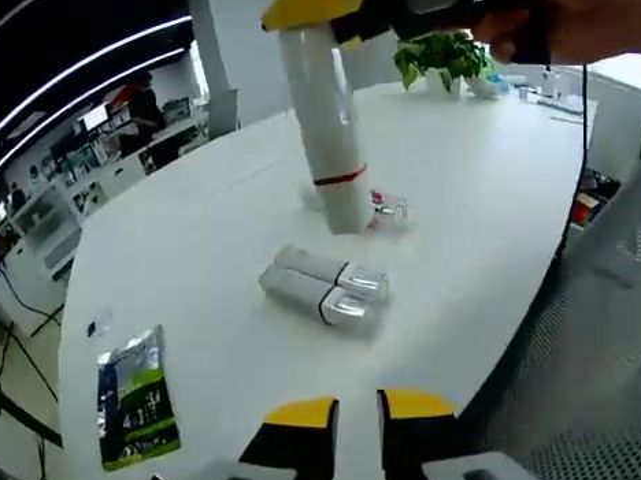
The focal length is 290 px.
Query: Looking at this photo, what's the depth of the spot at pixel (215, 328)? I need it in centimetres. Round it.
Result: About 28cm.
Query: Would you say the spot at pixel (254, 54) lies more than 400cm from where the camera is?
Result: no
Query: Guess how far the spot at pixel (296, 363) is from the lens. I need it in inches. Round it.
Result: About 9in.
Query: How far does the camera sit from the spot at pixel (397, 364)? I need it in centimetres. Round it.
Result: The spot at pixel (397, 364) sits about 20cm away.
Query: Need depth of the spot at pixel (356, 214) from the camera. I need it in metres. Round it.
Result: Roughly 0.16m.
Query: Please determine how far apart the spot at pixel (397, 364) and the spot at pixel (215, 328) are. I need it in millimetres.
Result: roughly 185mm
